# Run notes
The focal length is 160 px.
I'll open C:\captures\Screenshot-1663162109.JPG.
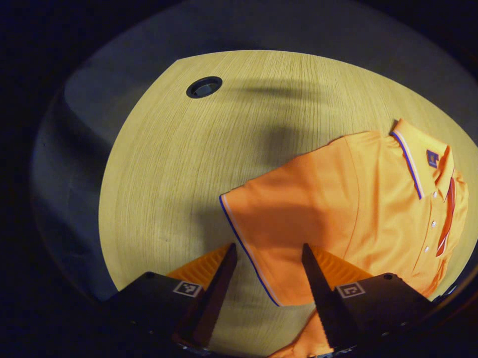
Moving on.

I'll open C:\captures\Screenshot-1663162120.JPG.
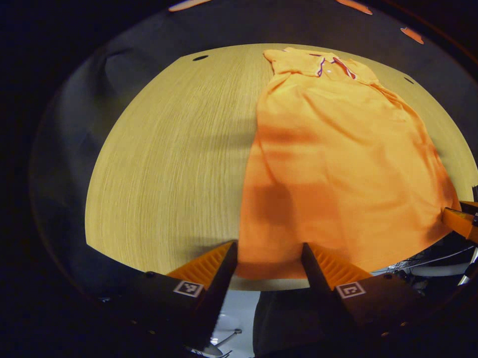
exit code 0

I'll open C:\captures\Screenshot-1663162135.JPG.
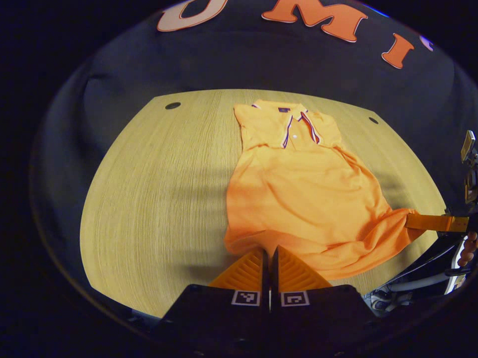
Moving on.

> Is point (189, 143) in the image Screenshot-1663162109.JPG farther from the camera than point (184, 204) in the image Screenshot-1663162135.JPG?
No.
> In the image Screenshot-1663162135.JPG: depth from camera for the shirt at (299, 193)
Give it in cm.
Approximately 25.4 cm.
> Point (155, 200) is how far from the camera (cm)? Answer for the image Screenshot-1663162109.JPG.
Approximately 17.1 cm.
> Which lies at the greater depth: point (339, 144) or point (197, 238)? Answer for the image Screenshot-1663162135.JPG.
Point (339, 144).
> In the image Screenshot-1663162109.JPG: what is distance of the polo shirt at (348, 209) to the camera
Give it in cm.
Approximately 12.7 cm.
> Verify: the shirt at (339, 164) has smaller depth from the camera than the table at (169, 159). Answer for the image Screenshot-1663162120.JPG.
Yes.
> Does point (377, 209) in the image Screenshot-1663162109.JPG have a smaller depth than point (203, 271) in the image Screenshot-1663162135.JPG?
Yes.
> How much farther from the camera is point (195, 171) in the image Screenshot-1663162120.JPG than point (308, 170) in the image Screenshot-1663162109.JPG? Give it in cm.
3.6 cm.
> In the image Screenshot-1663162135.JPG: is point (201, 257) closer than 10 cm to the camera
No.
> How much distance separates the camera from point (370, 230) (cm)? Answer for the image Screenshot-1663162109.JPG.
Approximately 11.5 cm.
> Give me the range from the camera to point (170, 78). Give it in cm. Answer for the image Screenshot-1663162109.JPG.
Approximately 22.5 cm.
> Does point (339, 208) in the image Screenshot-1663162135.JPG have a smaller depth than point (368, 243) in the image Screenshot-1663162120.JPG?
No.
